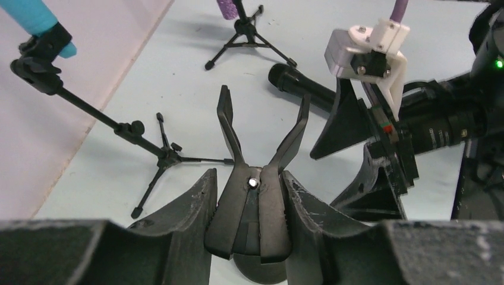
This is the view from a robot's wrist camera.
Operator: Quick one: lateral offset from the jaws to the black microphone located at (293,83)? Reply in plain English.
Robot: 2.8 inches to the right, approximately.
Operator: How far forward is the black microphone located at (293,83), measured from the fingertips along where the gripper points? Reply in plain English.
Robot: About 11.5 inches along the axis.
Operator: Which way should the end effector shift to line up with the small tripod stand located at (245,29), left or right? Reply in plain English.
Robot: From what I can see, left.
